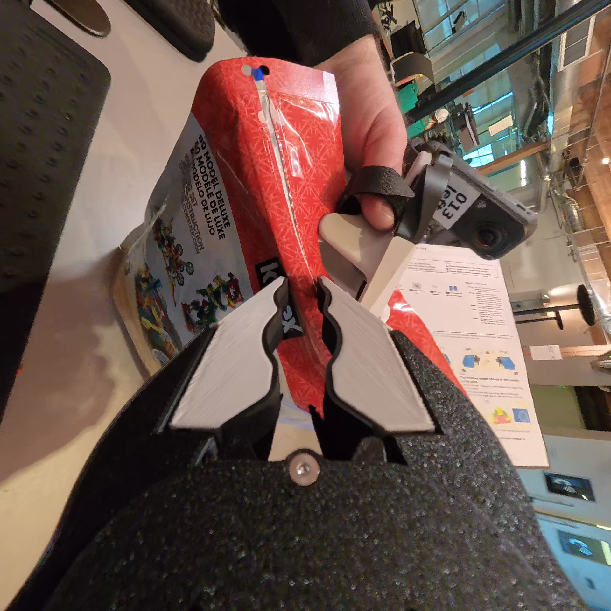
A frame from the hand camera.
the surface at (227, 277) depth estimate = 17.8 cm.
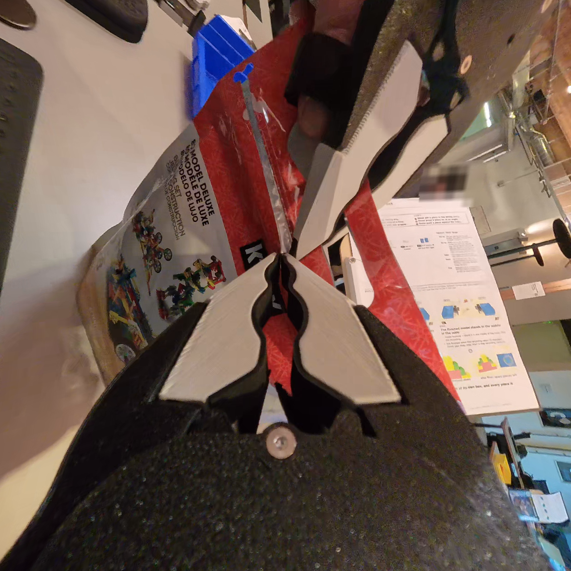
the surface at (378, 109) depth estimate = 10.0 cm.
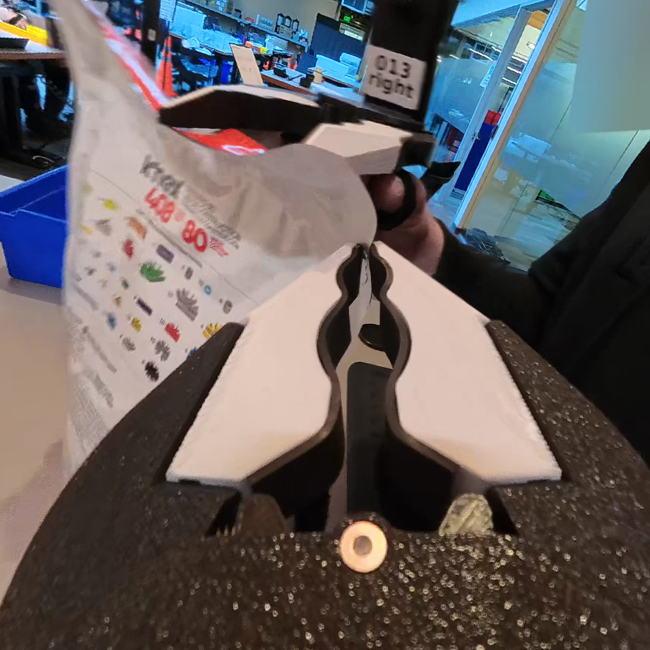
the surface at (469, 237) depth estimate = 416.1 cm.
